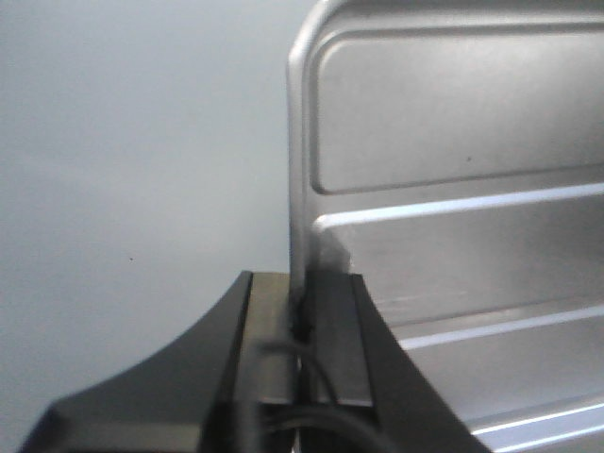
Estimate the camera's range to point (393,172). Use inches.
Around 4.9 in.
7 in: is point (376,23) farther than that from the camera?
nope
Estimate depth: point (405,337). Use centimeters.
Estimated at 14.7 cm.
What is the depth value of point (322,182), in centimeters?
About 12.1 cm.
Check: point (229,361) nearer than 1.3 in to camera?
nope
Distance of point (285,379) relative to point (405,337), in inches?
It comes to 3.0 in.
